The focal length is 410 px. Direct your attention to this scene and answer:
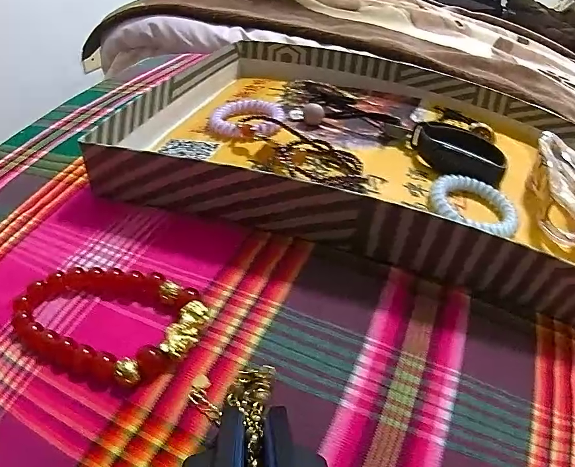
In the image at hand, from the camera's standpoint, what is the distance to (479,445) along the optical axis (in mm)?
117

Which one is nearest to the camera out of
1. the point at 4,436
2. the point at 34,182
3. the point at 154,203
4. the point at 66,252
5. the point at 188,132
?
the point at 4,436

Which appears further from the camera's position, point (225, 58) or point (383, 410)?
point (225, 58)

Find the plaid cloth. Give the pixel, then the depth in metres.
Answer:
(451, 416), 0.126 metres

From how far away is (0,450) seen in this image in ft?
0.329

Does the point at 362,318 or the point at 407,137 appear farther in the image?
the point at 407,137

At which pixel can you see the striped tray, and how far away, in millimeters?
(359, 226), 172 millimeters

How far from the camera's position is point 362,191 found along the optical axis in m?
0.219

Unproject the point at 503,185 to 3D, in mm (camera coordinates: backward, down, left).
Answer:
(-245, -38, -144)

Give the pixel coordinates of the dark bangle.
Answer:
[460,154]

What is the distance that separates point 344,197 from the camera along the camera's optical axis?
0.164m

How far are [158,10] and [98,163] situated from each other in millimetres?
702

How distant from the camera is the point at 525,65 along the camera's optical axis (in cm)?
91.4

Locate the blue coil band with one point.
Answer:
[473, 205]

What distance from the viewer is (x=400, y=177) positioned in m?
0.234

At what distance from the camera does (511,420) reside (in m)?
0.125

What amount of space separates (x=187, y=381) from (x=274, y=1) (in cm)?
91.2

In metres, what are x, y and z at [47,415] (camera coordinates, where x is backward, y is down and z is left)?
(-0.114, 0.061, 0.084)

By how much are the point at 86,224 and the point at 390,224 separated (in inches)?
5.90

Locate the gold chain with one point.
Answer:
[252, 397]

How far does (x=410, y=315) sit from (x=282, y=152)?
0.384 ft

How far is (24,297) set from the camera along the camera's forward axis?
0.491ft
